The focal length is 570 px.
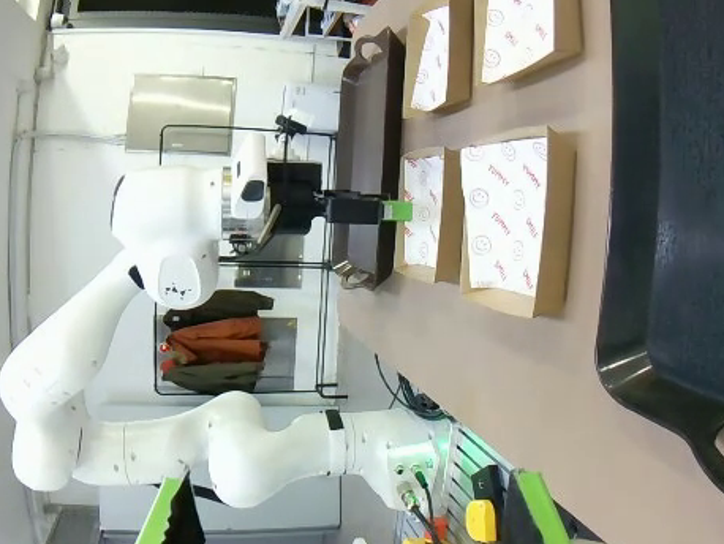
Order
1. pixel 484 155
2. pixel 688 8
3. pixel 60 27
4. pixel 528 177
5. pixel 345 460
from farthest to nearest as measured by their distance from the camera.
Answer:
1. pixel 60 27
2. pixel 345 460
3. pixel 484 155
4. pixel 528 177
5. pixel 688 8

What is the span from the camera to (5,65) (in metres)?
3.130

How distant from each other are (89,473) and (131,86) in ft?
12.653

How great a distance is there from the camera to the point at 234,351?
3.978 meters

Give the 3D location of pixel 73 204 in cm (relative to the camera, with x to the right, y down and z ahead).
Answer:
(-213.7, -53.8, 389.4)

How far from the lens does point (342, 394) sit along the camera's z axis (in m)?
4.319

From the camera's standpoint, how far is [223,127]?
4.151 meters

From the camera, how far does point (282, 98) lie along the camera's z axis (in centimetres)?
424.6

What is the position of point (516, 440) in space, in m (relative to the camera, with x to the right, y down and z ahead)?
(0.137, 0.146, 0.477)

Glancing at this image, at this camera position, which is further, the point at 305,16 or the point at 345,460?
the point at 305,16

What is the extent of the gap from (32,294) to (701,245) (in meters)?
4.447

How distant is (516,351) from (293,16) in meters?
3.205

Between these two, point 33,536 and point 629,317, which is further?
point 33,536

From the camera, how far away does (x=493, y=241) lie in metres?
0.500

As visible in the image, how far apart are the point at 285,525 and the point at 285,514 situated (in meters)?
0.106

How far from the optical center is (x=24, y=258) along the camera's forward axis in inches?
145.47

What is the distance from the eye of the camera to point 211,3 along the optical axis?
4.156m

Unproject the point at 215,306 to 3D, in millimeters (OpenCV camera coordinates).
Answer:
(-1045, 235, 4011)

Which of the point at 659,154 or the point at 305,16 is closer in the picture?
the point at 659,154

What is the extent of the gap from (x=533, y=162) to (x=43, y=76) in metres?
4.437

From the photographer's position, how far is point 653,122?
0.319 metres

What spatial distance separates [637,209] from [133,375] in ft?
13.807

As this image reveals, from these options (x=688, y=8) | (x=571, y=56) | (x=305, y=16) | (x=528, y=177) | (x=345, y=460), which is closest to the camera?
(x=688, y=8)
